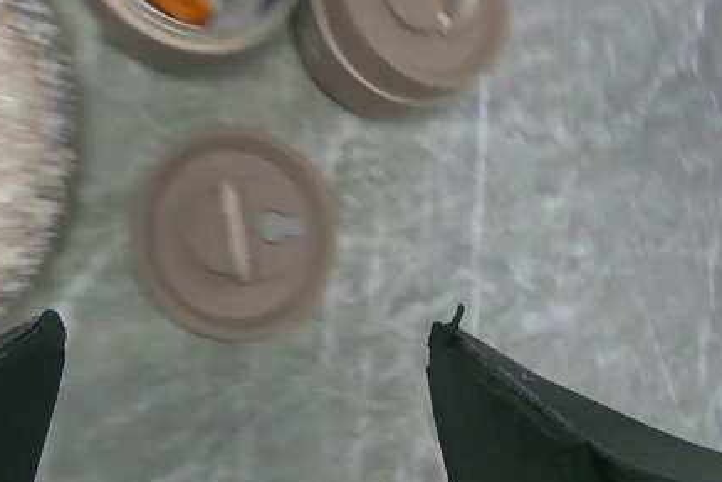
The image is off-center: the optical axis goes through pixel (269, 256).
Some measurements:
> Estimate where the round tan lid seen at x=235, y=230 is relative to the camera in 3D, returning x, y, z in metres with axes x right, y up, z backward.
-0.018, 0.013, -0.351
